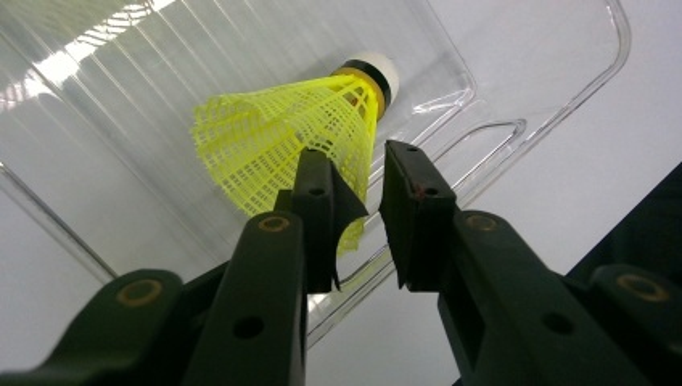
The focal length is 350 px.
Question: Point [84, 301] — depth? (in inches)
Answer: Roughly 5.7 inches from the viewpoint.

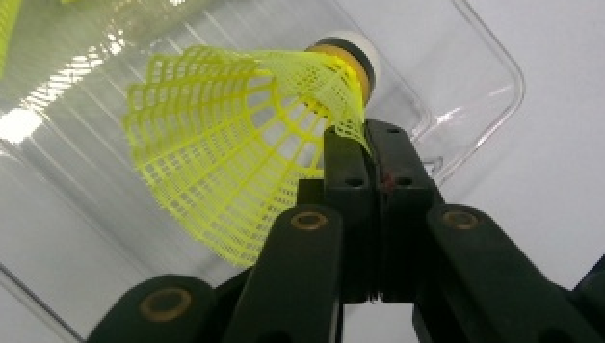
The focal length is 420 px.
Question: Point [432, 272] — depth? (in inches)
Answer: Roughly 2.9 inches from the viewpoint.

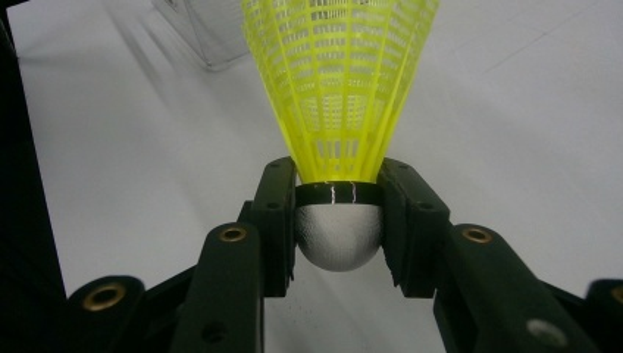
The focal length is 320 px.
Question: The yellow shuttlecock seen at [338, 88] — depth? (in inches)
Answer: Roughly 3.0 inches from the viewpoint.

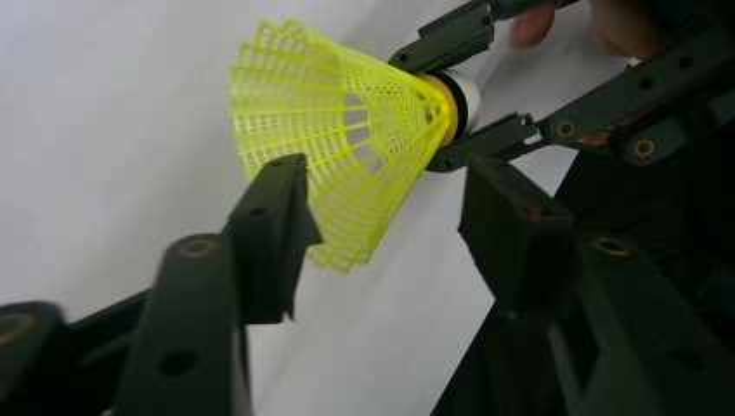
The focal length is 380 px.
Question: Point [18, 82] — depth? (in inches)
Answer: Roughly 5.6 inches from the viewpoint.

